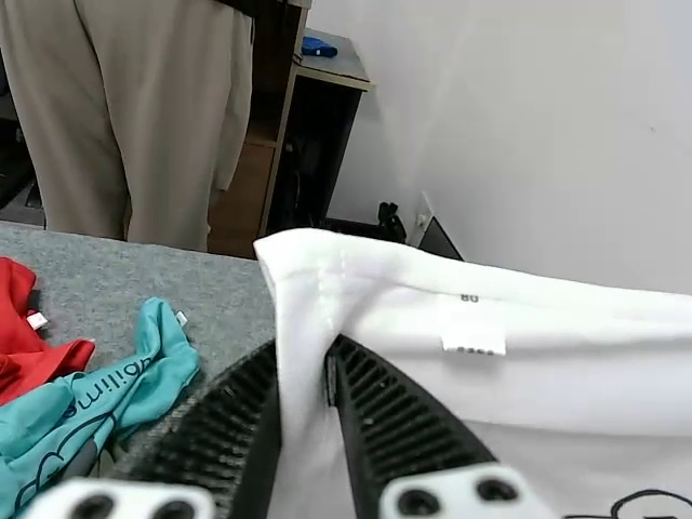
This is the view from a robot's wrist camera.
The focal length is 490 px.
the plain white wall located at column 541, row 130 depth estimate = 1020 millimeters.
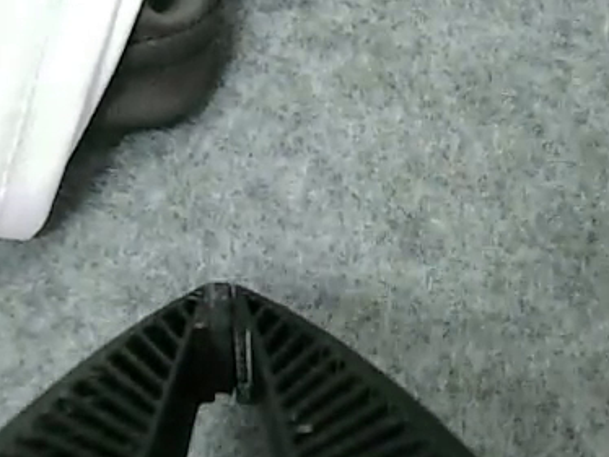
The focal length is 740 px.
the spot at pixel column 202, row 114 depth estimate = 158 millimeters.
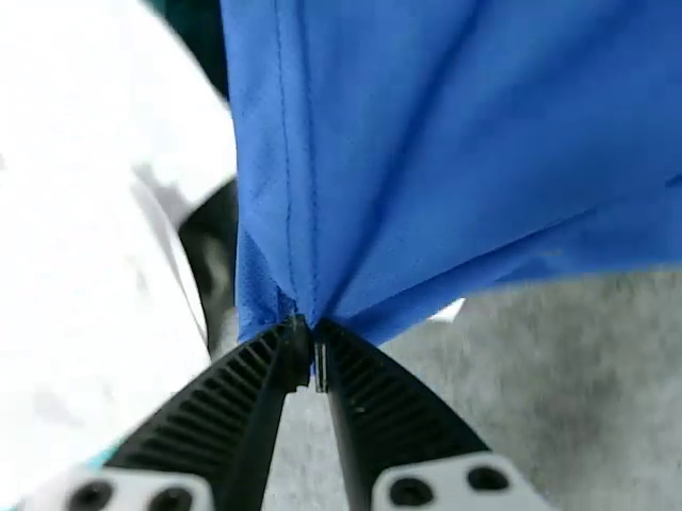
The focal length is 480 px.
the spot at pixel column 604, row 431 depth estimate = 237 millimeters.
